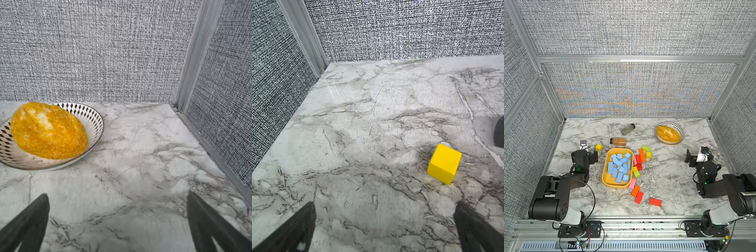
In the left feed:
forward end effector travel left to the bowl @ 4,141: 158mm
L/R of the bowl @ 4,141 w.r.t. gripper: left
